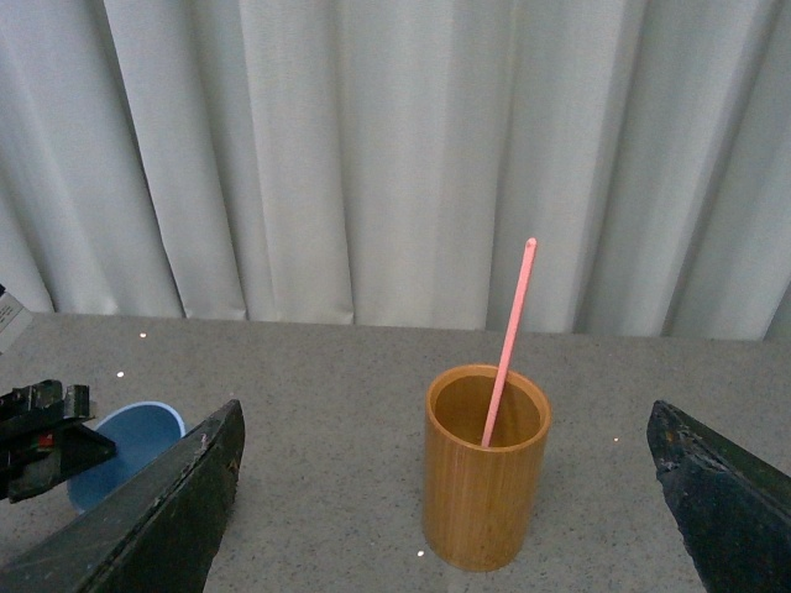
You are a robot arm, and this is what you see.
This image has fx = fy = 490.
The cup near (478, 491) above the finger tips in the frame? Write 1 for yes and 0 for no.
0
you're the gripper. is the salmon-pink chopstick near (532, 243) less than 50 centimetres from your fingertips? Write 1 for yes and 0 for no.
1
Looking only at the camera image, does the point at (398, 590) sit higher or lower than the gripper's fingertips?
lower
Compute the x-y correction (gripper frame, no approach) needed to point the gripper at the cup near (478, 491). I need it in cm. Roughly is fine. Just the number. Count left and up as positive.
(-4, -19)
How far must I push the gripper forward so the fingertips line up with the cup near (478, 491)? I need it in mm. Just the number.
135
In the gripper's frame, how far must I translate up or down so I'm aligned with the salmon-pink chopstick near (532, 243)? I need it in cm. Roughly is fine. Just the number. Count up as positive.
-6
